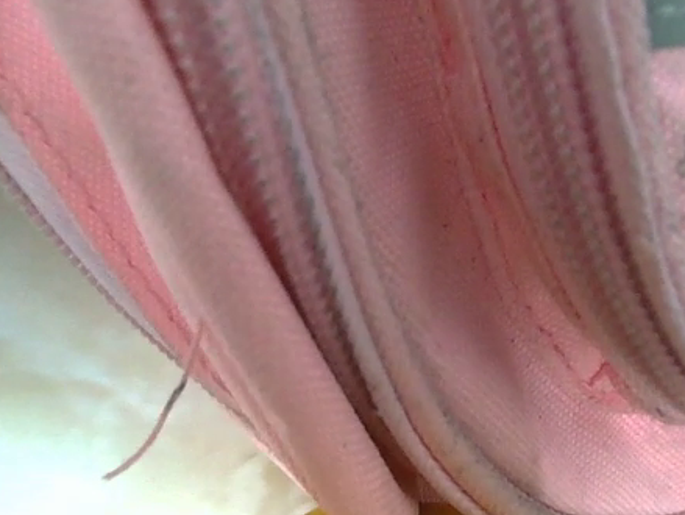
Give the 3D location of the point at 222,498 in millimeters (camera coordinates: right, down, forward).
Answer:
(-30, 61, 153)

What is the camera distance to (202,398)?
149 mm

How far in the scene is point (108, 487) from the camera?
13.9 centimetres

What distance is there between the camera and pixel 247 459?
15.6cm

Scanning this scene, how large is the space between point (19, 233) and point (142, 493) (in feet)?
0.211

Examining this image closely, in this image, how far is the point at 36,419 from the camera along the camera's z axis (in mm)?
131

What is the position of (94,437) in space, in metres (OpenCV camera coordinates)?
(-0.055, 0.040, 0.137)

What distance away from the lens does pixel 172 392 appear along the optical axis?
0.144 m

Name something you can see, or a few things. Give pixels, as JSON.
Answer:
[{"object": "loose thread", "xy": [155, 428]}]

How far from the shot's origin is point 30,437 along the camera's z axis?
0.131 m

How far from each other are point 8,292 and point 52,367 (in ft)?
0.058

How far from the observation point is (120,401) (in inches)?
5.49

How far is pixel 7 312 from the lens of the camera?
128 mm
